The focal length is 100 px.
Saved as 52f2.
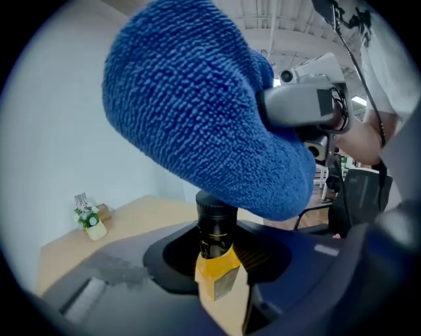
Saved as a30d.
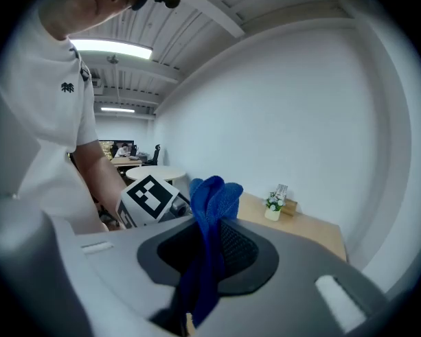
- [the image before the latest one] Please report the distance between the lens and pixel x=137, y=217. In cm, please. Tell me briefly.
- Pixel x=137, y=217 lies at roughly 49.5 centimetres from the camera.
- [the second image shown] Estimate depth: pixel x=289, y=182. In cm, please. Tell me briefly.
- The camera sees pixel x=289, y=182 at a depth of 75.3 centimetres.
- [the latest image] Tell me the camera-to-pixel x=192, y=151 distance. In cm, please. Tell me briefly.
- Measured from the camera, pixel x=192, y=151 is 176.7 centimetres away.
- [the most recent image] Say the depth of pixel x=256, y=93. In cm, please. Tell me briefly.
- In camera coordinates, pixel x=256, y=93 has a depth of 87.3 centimetres.
